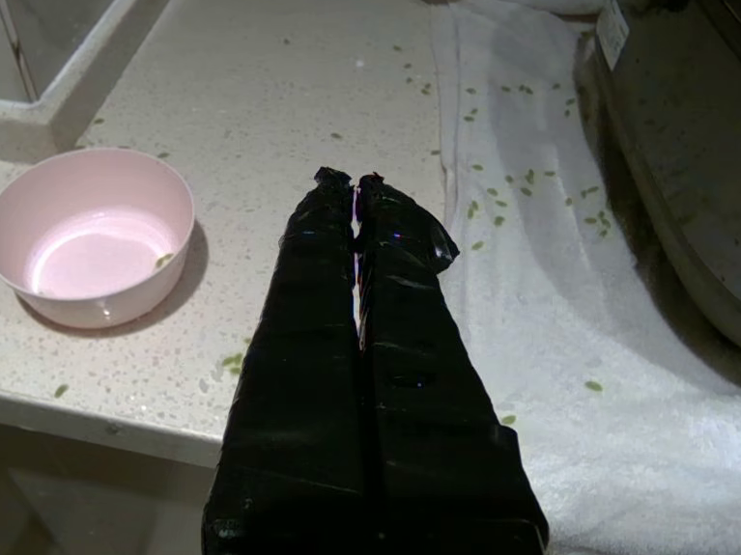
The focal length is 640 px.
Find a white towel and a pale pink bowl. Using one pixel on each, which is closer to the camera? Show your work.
White towel: pixel (717, 467), depth ≈ 32.8 cm
Pale pink bowl: pixel (90, 219), depth ≈ 41.6 cm
Depths: 32.8 < 41.6
Closer: white towel
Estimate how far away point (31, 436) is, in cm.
39.3
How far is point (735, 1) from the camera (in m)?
0.308
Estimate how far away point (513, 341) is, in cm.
37.2
